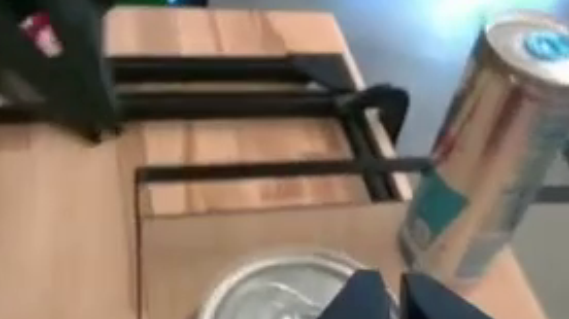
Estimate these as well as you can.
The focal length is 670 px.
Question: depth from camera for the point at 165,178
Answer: ~57.5 centimetres

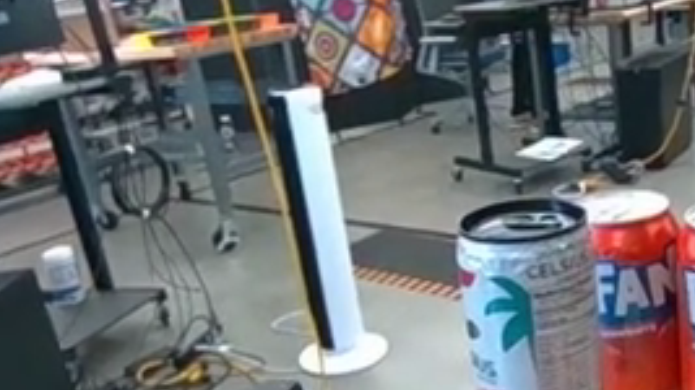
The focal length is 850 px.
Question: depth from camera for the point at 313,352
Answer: ~295.5 centimetres

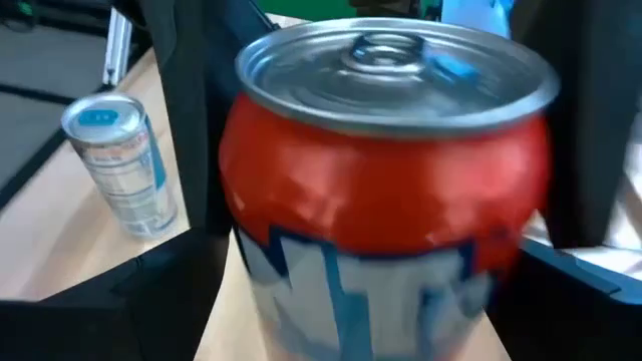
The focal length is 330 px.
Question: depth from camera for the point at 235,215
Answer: ~6.3 centimetres

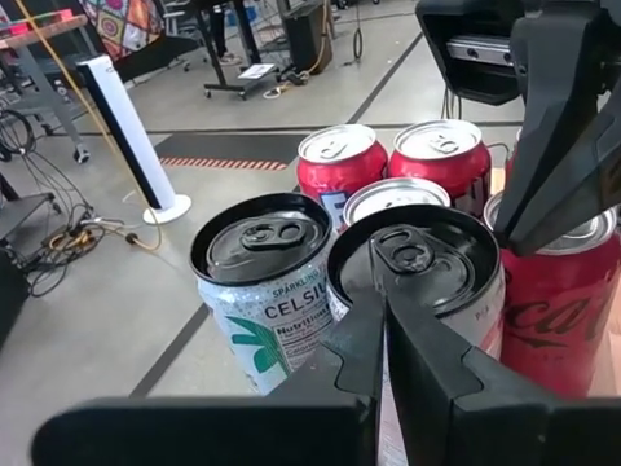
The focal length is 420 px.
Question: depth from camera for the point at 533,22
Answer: ~14.3 centimetres

